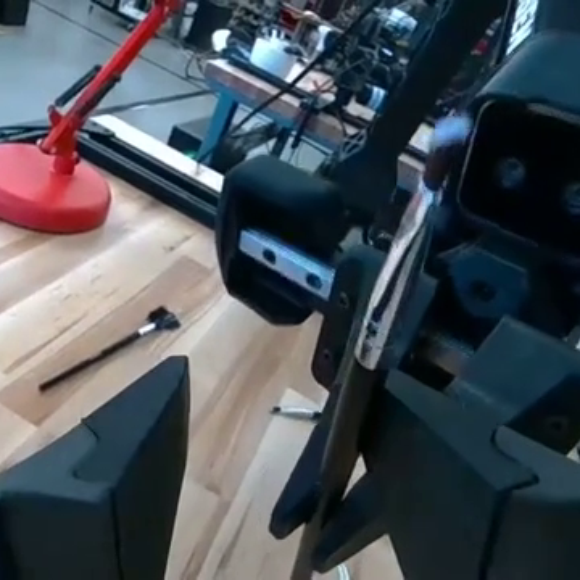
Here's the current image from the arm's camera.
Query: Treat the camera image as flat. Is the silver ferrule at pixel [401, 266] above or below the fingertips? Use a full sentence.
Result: The silver ferrule at pixel [401, 266] appears above the fingertips in the camera image.
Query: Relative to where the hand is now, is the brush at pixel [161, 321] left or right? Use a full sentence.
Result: The brush at pixel [161, 321] lies to the gripper's left.
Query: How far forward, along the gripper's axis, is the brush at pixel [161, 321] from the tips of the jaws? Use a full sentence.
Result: The approach-axis offset between the TCP and the brush at pixel [161, 321] is 33.4 centimetres.
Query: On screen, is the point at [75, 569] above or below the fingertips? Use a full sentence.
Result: The point at [75, 569] appears below the fingertips in the camera image.
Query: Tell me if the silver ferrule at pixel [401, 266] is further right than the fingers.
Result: Yes
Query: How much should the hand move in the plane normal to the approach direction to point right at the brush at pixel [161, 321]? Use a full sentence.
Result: The in-plane displacement from the gripper axis to the brush at pixel [161, 321] amounts to 7.5 centimetres left and 12.7 centimetres down.
